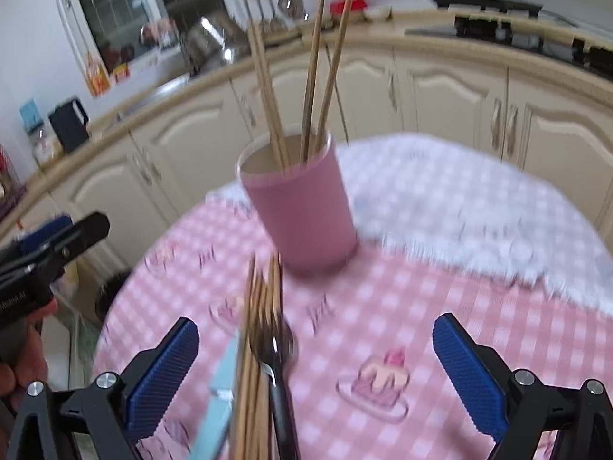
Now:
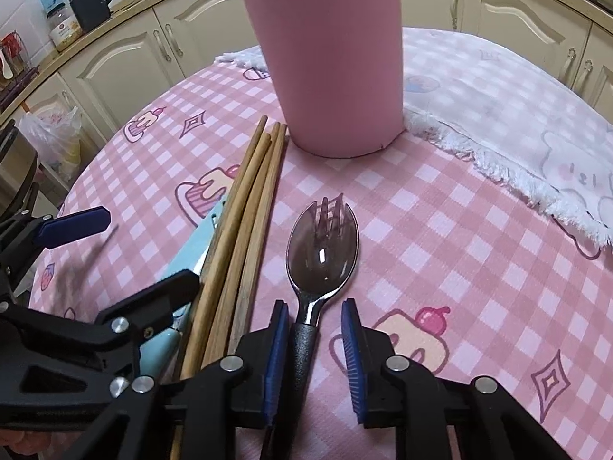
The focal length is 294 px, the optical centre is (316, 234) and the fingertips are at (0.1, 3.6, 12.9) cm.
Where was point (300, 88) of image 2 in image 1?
[286, 238]
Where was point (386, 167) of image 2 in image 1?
[350, 271]
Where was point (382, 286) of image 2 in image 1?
[360, 346]
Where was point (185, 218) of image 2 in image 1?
[223, 328]
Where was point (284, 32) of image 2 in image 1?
[271, 211]
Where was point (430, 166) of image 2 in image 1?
[379, 263]
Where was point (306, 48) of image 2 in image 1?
[286, 218]
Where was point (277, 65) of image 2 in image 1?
[270, 227]
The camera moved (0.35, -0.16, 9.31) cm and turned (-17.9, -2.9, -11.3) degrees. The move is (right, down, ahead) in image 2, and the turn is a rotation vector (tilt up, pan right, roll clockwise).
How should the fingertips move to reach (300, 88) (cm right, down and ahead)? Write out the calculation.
Match in image 1: (286, 238)
Lens distortion: too large to triangulate
Estimated depth ≈ 14.0 cm
Right of the camera ≈ -0.8 cm
Down from the camera ≈ -7.6 cm
Offset = (right, down, depth) − fingertips = (-0.8, -7.6, 14.0) − (0.1, 3.6, 12.9) = (-0.9, -11.2, 1.1) cm
Between the fingers? no
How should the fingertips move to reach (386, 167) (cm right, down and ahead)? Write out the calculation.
Match in image 1: (350, 271)
Lens distortion: too large to triangulate
Estimated depth ≈ 16.8 cm
Right of the camera ≈ 4.2 cm
Down from the camera ≈ -4.0 cm
Offset = (right, down, depth) − fingertips = (4.2, -4.0, 16.8) − (0.1, 3.6, 12.9) = (4.1, -7.6, 3.9) cm
Between the fingers? no
